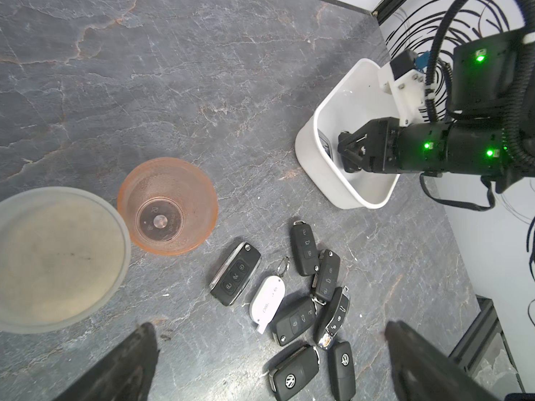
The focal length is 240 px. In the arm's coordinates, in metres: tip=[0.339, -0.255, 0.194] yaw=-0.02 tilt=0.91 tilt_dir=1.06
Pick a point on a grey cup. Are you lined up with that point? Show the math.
Grey cup: pixel (39, 258)
Spot straight below the gripper: (176, 298)
Gap right in the image: about -0.088 m
Gap up in the image: about 0.028 m
Image right, in the arm's axes = (cos(yaw), sin(yaw)) = (cos(-0.02), sin(-0.02)) = (1.000, -0.020)
Image up, in the arm's axes = (-sin(yaw), cos(yaw)) = (0.020, 1.000)
Move = gap right * image right + gap up * image up = -0.088 * (1.000, -0.020) + 0.028 * (0.020, 1.000) = (-0.087, 0.030) m
New position = tip + move = (0.339, -0.255) + (-0.087, 0.030) = (0.252, -0.225) m
Distance to move = sqrt((-0.087)^2 + 0.030^2) = 0.092 m
Lined up (within 0.02 m)? 0.092 >= 0.02, so no
